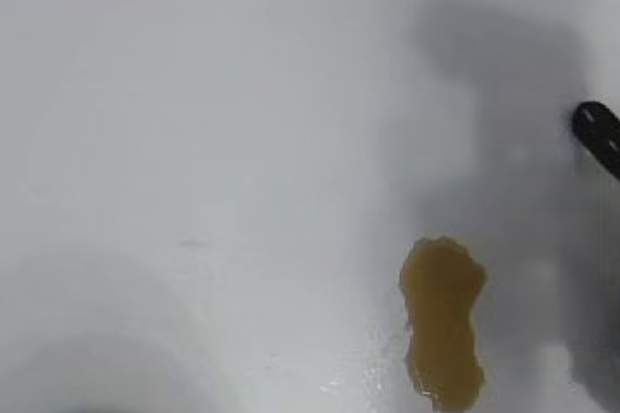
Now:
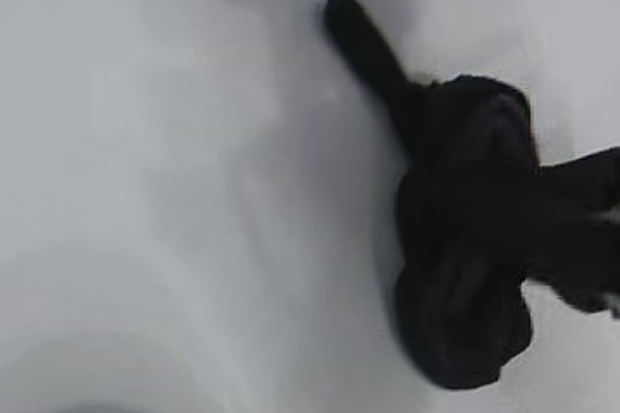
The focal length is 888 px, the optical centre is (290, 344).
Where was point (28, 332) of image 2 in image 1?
[28, 336]
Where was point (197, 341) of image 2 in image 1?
[198, 344]
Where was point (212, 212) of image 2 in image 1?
[213, 215]
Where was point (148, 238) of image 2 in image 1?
[149, 241]
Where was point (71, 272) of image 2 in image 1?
[71, 276]
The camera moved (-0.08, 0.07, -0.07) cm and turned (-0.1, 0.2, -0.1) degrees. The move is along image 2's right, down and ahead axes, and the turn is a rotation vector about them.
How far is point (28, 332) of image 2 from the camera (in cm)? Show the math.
Match in image 1: (28, 336)
Lens distortion: small
With the camera's turn undone = (28, 336) rotated by (0.1, -0.2, 0.1) degrees = (25, 334)
Disparity in x = 25 - 28 = -3 px, too small to triangulate
Estimated depth ≈ 25.2 cm
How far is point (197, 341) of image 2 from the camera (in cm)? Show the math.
Match in image 1: (198, 344)
Lens distortion: small
With the camera's turn undone = (198, 344) rotated by (0.1, -0.2, 0.1) degrees = (195, 342)
Disparity in x = 195 - 197 = -2 px, too small to triangulate
Estimated depth ≈ 27.8 cm
